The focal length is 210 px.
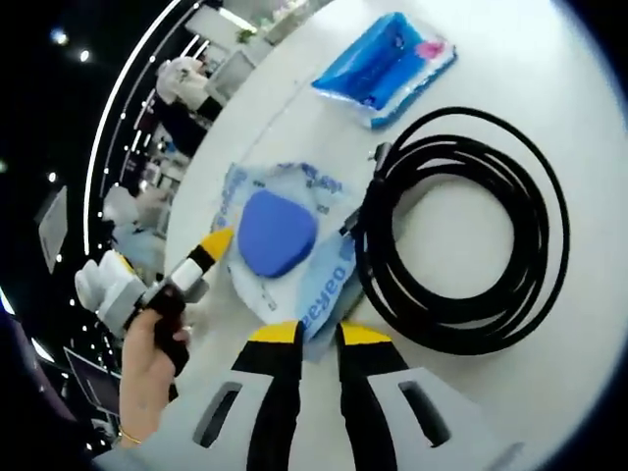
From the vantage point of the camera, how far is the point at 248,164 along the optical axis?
11.08 inches

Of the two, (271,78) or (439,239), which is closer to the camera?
(439,239)

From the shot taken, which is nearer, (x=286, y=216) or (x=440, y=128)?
(x=440, y=128)

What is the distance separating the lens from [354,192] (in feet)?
0.463

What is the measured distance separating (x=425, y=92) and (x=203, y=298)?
369mm

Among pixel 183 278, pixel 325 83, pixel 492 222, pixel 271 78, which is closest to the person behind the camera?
pixel 492 222

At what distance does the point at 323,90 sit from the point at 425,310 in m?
0.169

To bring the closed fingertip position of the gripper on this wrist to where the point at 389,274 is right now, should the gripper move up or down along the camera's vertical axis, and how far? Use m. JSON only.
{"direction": "up", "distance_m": 0.034}

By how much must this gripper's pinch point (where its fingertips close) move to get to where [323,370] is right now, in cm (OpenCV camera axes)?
(-0.8, 3.8, -1.0)

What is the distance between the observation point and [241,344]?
0.181m

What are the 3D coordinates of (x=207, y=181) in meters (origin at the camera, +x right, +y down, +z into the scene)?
(-0.258, -0.117, 0.428)

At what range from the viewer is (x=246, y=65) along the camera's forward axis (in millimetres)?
1052

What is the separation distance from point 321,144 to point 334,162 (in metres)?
0.032

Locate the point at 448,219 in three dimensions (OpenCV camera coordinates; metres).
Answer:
(0.070, -0.006, 0.096)

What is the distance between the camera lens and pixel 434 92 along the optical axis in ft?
0.378

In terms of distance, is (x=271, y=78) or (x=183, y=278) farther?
(x=271, y=78)

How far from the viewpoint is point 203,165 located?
529 mm

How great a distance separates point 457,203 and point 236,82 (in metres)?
1.551

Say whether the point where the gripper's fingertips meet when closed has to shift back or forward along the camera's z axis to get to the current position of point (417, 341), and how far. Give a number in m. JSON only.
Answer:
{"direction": "back", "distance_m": 0.050}

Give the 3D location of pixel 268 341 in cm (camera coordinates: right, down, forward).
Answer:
(-2.5, 5.5, 9.1)

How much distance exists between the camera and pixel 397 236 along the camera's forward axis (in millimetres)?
113

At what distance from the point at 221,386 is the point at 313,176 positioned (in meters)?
0.156

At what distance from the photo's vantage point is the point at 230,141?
40.1cm

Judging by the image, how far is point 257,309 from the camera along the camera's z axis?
15.5cm

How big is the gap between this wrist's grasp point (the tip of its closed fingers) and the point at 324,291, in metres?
0.020

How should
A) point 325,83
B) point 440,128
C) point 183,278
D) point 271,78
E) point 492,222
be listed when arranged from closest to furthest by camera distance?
point 492,222 → point 440,128 → point 325,83 → point 183,278 → point 271,78

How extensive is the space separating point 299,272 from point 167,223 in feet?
9.626
